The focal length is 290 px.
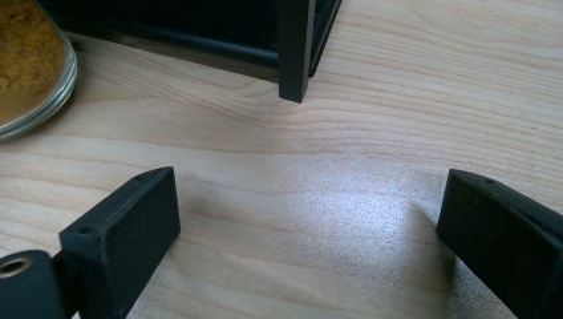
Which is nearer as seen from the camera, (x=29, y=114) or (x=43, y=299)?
(x=43, y=299)

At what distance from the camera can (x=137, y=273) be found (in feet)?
0.25

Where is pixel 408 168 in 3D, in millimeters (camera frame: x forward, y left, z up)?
(145, -64, -4)

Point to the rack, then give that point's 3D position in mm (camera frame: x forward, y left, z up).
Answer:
[294, 53], at (136, -6, 50)

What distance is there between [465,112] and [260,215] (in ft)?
0.41

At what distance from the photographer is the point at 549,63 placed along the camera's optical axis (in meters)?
0.17

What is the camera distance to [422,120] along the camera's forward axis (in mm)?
156

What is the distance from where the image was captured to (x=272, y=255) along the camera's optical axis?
0.429 ft

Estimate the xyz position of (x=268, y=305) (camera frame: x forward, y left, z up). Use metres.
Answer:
(0.123, 0.005, -0.062)

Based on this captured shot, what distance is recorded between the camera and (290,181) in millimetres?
145

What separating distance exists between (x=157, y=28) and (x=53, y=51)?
54mm

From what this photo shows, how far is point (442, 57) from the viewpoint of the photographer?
17.5cm

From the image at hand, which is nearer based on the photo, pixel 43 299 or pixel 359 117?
pixel 43 299

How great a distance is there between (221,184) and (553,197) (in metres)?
0.16

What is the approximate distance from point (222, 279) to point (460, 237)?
95mm

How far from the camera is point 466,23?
0.611ft

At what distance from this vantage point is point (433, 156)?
5.81 inches

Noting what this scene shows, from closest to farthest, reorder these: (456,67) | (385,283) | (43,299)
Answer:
(43,299) < (385,283) < (456,67)
